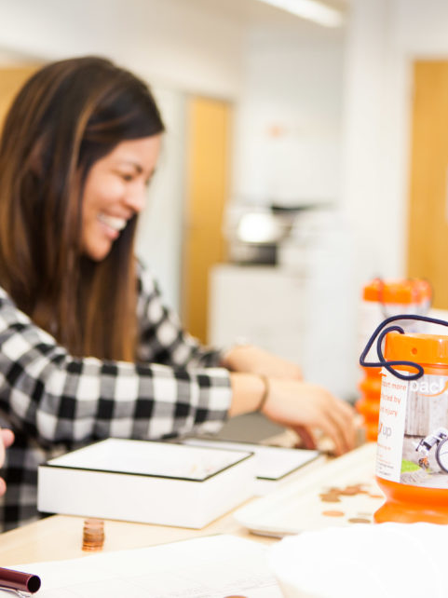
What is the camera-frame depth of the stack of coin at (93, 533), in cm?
102.2
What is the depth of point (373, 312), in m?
1.59
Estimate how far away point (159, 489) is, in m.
1.13
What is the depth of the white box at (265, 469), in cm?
137.1
